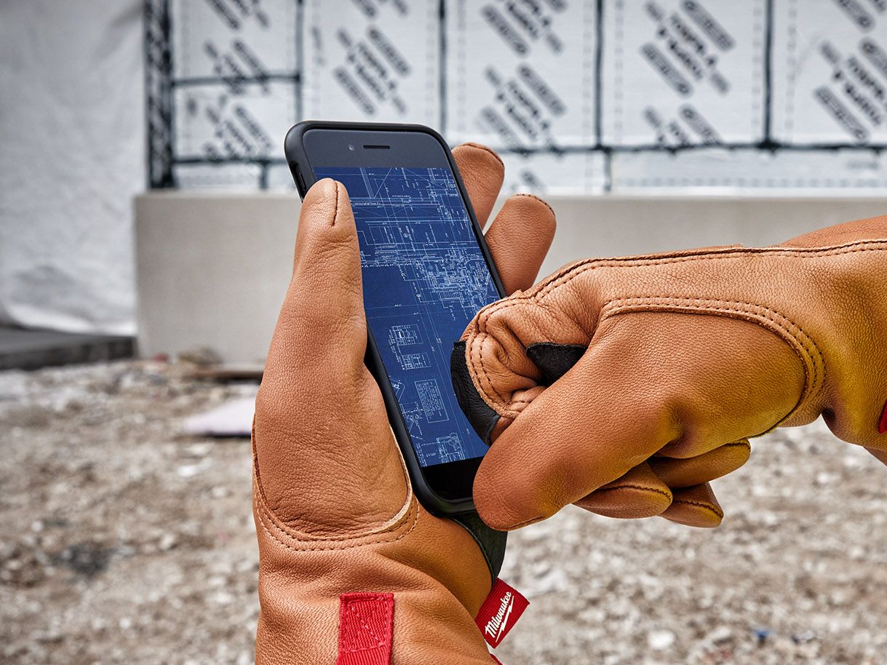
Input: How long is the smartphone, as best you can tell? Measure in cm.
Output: 14.6 centimeters
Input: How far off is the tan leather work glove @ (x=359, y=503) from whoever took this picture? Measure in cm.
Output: 39.1 centimeters
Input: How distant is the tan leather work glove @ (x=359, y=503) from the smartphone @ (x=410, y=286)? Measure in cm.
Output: 9.3 centimeters
